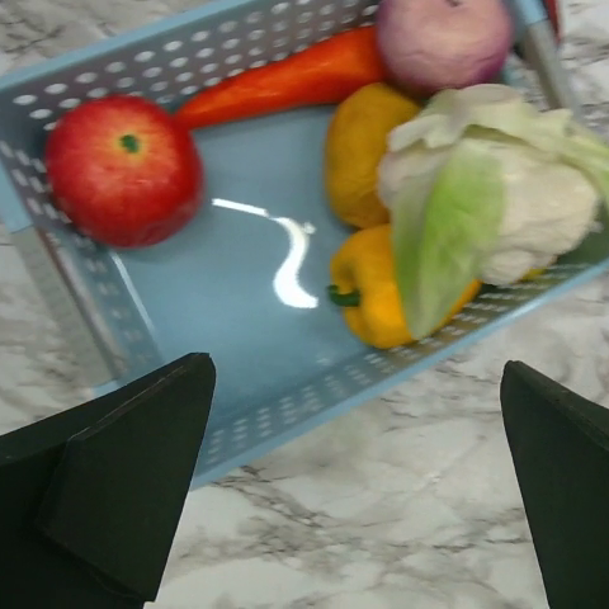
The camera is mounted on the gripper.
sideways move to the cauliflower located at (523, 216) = right: 6.9 cm
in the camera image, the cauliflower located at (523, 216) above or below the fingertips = above
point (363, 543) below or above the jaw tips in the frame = below
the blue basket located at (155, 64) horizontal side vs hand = left
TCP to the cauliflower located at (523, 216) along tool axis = 8.2 cm
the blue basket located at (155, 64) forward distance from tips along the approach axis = 18.0 cm
